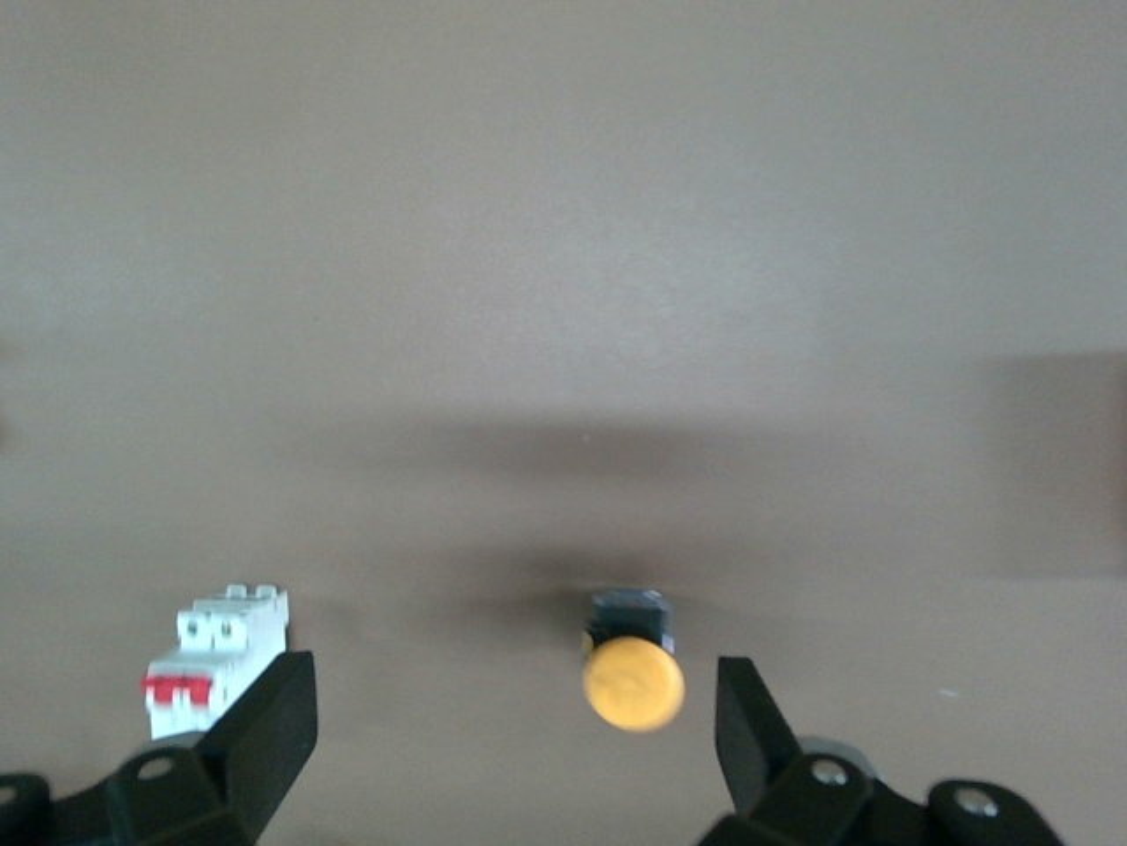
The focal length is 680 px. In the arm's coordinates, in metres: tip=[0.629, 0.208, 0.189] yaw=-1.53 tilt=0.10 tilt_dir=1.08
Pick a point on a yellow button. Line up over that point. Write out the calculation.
Yellow button: pixel (633, 670)
Spot straight below the gripper: (576, 517)
Offset right in the picture: about 0.027 m
Offset up in the picture: about -0.048 m
Picture right, in the arm's axes = (cos(yaw), sin(yaw)) = (cos(-1.53), sin(-1.53)) = (0.041, -0.999)
Picture up, in the arm's axes = (-sin(yaw), cos(yaw)) = (0.999, 0.041)
Move = offset right * picture right + offset up * picture up = 0.027 * (0.041, -0.999) + (-0.048) * (0.999, 0.041) = (-0.047, -0.029) m
Target = tip + move = (0.629, 0.208) + (-0.047, -0.029) = (0.582, 0.179) m
Distance to move = sqrt((-0.047)^2 + (-0.029)^2) = 0.055 m
Lined up before the move (within 0.02 m)? 0.055 >= 0.02, so no
